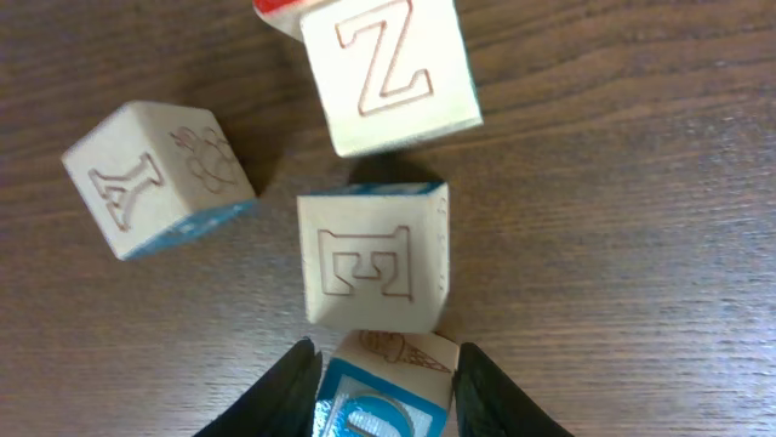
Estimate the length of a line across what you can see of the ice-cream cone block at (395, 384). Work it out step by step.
Real span ≈ 3.0 cm
Opposite edges: (323, 384), (451, 384)
Span in pixels = 451 - 323 = 128 px
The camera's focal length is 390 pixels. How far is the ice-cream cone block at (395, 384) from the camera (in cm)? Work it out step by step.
Distance from the camera = focal length * real span / span in pixels = 390 * 3.0 / 128 = 9.1 cm
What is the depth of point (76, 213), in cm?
14.5
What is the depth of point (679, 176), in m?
0.094
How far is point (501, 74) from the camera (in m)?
0.101
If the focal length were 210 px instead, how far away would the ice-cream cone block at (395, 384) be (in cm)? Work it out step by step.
Distance from the camera = focal length * real span / span in pixels = 210 * 3.0 / 128 = 4.9 cm
